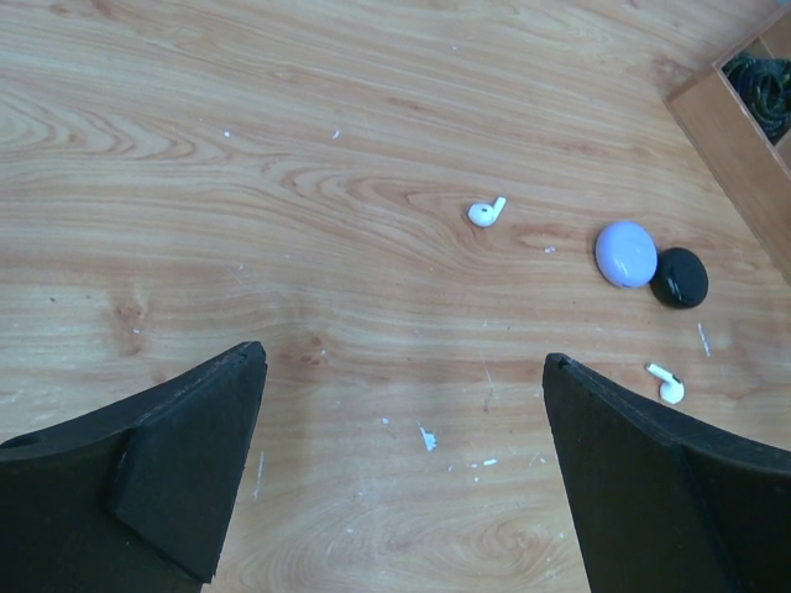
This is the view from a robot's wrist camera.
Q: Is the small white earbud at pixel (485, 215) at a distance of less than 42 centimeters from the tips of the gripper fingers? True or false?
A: True
